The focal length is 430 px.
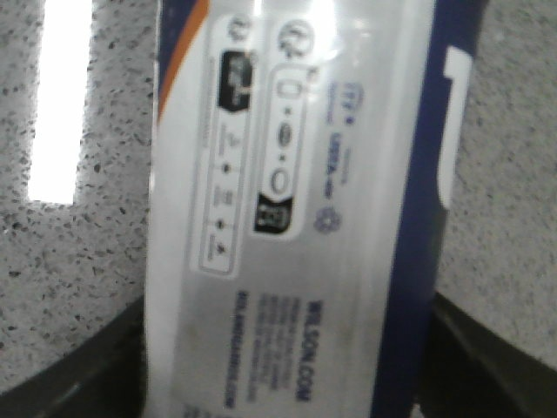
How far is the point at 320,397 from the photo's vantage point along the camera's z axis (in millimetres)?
65

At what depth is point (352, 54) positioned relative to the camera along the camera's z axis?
5.9cm

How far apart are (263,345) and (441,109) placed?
44 mm

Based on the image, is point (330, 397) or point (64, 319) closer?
point (330, 397)

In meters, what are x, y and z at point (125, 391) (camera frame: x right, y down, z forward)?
(-0.026, 0.033, 0.075)

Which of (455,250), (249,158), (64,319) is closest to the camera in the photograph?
(249,158)

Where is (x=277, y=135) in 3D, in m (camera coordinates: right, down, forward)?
(0.000, -0.009, 0.060)

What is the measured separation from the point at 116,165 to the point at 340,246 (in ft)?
0.386

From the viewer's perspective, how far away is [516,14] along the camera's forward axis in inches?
7.82

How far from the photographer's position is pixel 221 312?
63 mm

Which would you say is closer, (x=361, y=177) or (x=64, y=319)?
(x=361, y=177)

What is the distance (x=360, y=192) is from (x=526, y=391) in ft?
0.123

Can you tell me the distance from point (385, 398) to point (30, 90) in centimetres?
14.5

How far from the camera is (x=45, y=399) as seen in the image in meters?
0.063

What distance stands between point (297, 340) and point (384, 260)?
0.058 ft

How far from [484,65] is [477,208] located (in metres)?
0.065

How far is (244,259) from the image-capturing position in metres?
0.062

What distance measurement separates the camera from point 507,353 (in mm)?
70

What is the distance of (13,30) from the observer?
0.144m

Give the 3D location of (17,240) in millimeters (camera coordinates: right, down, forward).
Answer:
(-90, 15, 150)

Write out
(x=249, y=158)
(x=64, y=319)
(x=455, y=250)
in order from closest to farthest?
(x=249, y=158) < (x=64, y=319) < (x=455, y=250)

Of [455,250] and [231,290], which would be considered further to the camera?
[455,250]

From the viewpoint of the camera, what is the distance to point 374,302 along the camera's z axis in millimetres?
65
